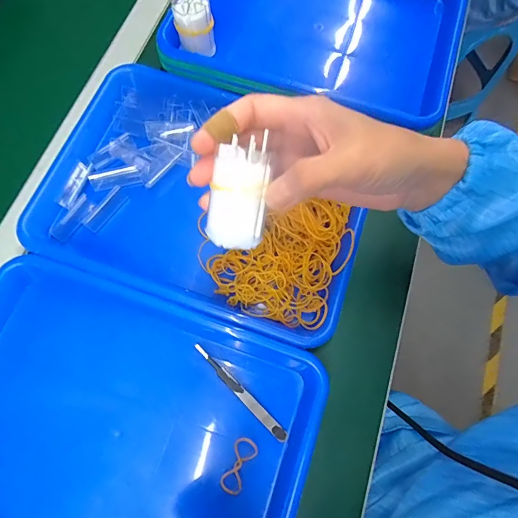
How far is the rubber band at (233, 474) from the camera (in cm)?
31.6
